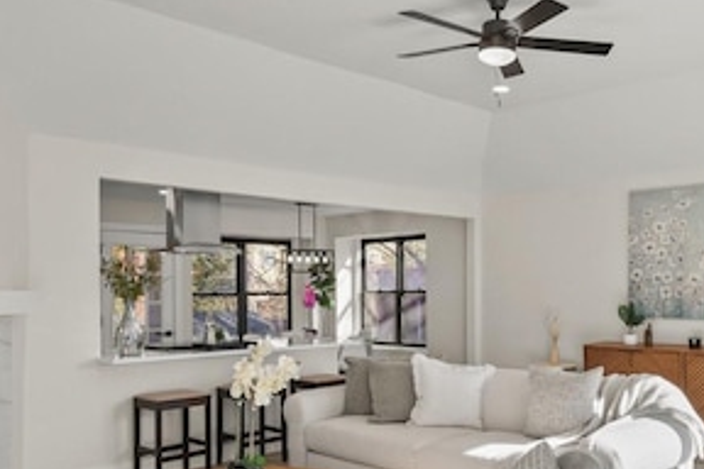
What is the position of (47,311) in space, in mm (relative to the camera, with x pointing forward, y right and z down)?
(5300, -1897, 509)

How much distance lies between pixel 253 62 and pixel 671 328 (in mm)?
4168

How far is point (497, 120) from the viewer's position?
7.20 metres

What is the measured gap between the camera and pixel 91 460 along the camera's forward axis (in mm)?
5446

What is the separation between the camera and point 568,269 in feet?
24.8

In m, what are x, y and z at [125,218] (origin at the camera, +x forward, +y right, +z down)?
(8.63, -2.29, -0.14)

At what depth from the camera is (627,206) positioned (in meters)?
7.08

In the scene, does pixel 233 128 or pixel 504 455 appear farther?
pixel 233 128

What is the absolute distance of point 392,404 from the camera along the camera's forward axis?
483cm

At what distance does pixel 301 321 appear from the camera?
10006 mm

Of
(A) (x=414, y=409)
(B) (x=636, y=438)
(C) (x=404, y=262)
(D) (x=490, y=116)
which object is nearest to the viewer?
(B) (x=636, y=438)

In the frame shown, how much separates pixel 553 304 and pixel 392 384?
11.0 ft

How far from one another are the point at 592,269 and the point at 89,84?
466 cm

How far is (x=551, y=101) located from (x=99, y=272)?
3.79 metres

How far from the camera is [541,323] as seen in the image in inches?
307

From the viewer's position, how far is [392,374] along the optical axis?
491 cm

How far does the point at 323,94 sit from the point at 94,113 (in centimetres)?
157

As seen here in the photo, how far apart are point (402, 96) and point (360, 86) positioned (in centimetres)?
43

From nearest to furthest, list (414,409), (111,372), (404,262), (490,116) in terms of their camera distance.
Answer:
1. (414,409)
2. (111,372)
3. (490,116)
4. (404,262)

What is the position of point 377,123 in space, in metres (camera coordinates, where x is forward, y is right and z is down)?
(6.51, 0.24, -0.89)

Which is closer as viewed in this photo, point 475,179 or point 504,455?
point 504,455

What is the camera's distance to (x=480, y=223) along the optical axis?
8409 mm
